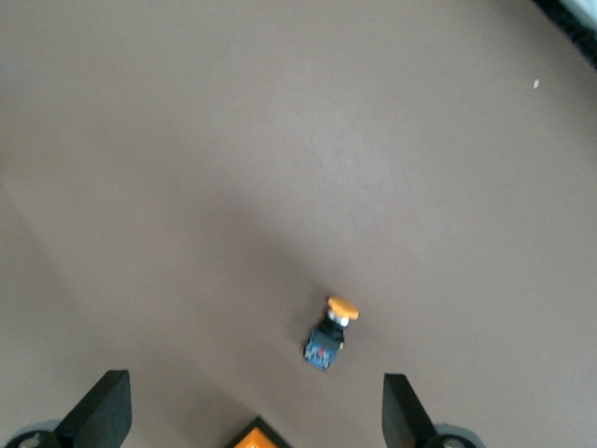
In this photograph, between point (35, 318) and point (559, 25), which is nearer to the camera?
point (559, 25)

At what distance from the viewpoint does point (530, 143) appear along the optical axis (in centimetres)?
50.1

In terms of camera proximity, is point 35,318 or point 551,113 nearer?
point 551,113

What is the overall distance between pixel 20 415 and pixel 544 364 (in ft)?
2.19

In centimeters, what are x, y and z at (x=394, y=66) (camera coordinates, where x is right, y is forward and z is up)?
(11.1, 50.1, 18.2)

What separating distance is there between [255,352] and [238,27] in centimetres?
39.2

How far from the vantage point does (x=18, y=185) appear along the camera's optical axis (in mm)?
526

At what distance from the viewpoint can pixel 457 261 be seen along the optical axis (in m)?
0.52

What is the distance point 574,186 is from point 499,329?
0.617ft

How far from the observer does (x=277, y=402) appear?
0.54 m

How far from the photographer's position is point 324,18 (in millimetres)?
500

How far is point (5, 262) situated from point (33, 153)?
0.474 ft

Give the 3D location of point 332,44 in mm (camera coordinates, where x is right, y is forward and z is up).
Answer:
(39, 501, 209)

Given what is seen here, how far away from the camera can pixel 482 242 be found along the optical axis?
0.51 meters

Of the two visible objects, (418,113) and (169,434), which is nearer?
(418,113)

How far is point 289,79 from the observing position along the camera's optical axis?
19.95 inches

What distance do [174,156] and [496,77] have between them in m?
0.39

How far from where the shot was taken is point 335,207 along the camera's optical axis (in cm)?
51.6

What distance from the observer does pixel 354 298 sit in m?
0.52

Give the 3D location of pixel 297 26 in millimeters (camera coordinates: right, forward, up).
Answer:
(-1, 501, 230)

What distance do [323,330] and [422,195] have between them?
19.7 centimetres
